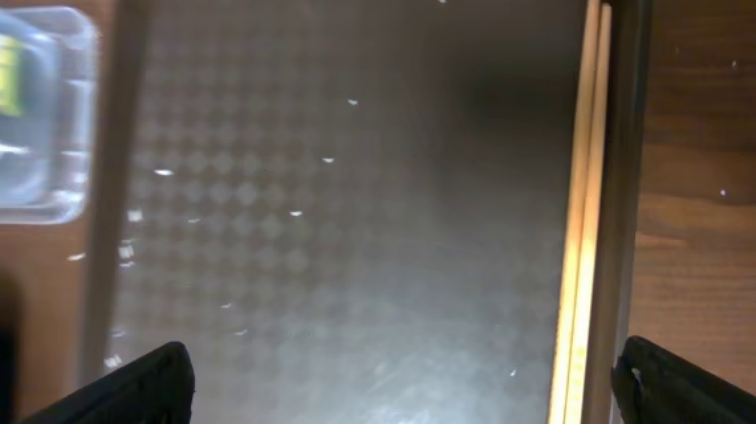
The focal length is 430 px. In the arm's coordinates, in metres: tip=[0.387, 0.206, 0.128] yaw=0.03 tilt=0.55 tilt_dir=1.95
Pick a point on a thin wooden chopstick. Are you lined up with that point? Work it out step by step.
Thin wooden chopstick: at (602, 78)
Where the gripper would land: (450, 310)
Gap right in the picture ≈ 0.078 m
Gap up in the picture ≈ 0.116 m
Picture right, in the arm's axes = (cos(yaw), sin(yaw)) = (cos(0.03), sin(0.03)) = (1.000, 0.030)
Picture up, in the arm's axes = (-sin(yaw), cos(yaw)) = (-0.030, 1.000)
Move = gap right × picture right + gap up × picture up = 0.078 × (1.000, 0.030) + 0.116 × (-0.030, 1.000) = (0.075, 0.118) m
Goal = tip + move = (0.387, 0.206) + (0.075, 0.118) = (0.462, 0.324) m
Distance to move = √(0.075² + 0.118²) = 0.140 m
Lined up (within 0.02 m)? 0.140 ≥ 0.02, so no
